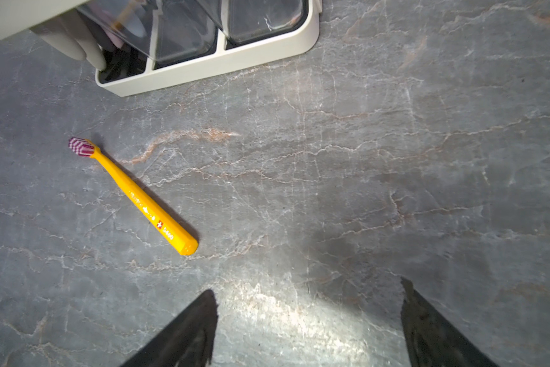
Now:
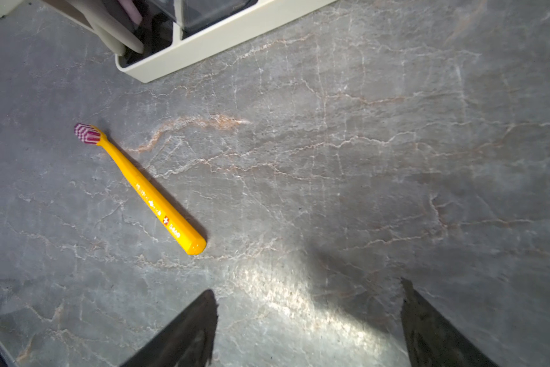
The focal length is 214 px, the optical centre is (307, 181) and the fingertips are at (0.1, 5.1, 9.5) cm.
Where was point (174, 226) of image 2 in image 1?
[168, 229]
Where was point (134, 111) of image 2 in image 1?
[129, 126]
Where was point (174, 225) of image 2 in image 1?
[168, 228]
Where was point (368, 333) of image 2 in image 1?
[344, 312]
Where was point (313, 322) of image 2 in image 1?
[296, 308]
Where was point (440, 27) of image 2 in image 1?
[393, 59]
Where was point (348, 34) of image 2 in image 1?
[322, 62]
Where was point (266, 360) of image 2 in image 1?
[254, 348]
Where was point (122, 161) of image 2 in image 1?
[116, 172]
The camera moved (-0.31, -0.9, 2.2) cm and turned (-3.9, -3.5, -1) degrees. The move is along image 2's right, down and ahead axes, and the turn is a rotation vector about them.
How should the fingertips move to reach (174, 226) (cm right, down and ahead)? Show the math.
Same point in image 1: (168, 229)
Lens distortion: small
Corrected for the turn = (168, 229) rotated by (3.9, 3.5, 1) degrees = (187, 210)
Parallax in y = 210 - 226 = -16 px
Pixels from centre = 210 - 181 = 29 px
Depth = (focal length × move down - pixels from centre × move ahead) / parallax = (214 × (-0.9) - 29 × 2.2) / (-16) = (-192.6 - 63.8) / (-16) = -256.4 / (-16) = 16.0 cm
Right of the camera ≈ -9.9 cm
Down from the camera ≈ 3.1 cm
Offset = (right, down, depth) - fingertips = (-9.9, 3.1, 16.0) - (0.1, 5.1, 9.5) = (-10.0, -2.0, 6.5) cm
Between the fingers? no
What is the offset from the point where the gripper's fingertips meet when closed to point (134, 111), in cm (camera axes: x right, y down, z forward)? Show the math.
Same point in image 1: (129, 126)
Lens distortion: small
Corrected for the turn = (129, 126) rotated by (3.9, 3.5, 1) degrees = (148, 110)
Parallax in x = 148 - 134 = 14 px
Pixels from centre = 148 - 307 = -159 px
Depth = (focal length × move right - pixels from centre × move ahead) / parallax = (214 × (-0.31) - (-159) × 2.2) / 14 = (-66.34 - (-349.8)) / 14 = 283.46 / 14 = 20.2 cm
Right of the camera ≈ -16.3 cm
Down from the camera ≈ -6.2 cm
Offset = (right, down, depth) - fingertips = (-16.3, -6.2, 20.2) - (0.1, 5.1, 9.5) = (-16.4, -11.3, 10.7) cm
Between the fingers? no
